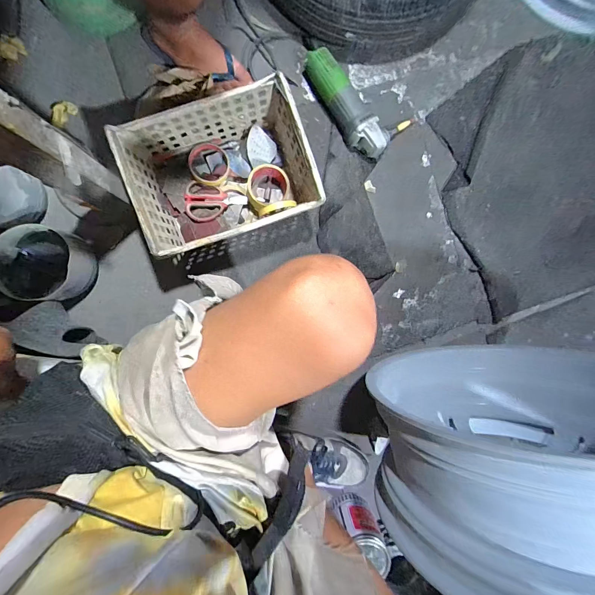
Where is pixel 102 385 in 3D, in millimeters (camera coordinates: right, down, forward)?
(-196, 89, 305)

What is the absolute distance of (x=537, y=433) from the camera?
0.606 meters

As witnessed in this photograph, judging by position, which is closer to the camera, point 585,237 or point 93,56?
point 93,56

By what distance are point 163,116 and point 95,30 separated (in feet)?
1.032

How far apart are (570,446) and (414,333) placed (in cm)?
33.4

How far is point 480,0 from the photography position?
659mm

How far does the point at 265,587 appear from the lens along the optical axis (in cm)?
34.5

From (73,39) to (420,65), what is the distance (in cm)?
74.3

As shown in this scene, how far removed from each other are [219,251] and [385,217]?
1.247ft

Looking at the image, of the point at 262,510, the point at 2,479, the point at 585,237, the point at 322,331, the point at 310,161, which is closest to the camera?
the point at 322,331

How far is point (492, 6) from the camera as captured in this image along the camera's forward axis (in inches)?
26.01

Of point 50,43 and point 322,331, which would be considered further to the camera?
point 50,43

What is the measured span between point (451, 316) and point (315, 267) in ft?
1.867

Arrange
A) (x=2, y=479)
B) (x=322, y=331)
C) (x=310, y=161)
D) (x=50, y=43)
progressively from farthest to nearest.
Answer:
(x=50, y=43) → (x=310, y=161) → (x=2, y=479) → (x=322, y=331)

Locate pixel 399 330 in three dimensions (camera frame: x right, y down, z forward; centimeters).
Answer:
(23.1, 7.3, 68.3)

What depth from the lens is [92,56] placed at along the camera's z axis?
2.118ft

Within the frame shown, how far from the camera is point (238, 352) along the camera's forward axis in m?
0.233

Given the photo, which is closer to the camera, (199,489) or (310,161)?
(199,489)

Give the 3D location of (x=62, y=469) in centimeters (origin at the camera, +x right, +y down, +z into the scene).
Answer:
(-21.4, 15.8, 27.7)

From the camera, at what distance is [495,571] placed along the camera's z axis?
34.3cm

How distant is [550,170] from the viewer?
0.699 meters

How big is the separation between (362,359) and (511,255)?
0.601 meters

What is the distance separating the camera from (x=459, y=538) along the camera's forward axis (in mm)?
374
